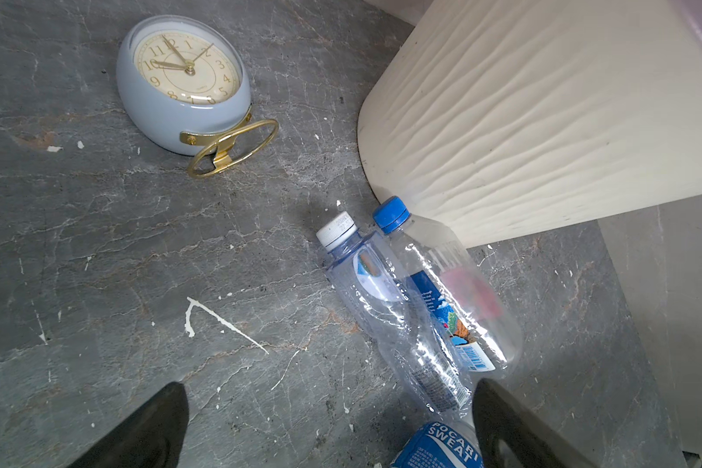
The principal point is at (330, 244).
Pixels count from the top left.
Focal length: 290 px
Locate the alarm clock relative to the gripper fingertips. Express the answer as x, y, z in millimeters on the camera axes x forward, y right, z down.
[104, -101, -151]
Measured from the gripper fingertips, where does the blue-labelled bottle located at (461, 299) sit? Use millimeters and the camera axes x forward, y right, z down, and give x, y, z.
[159, 112, 2]
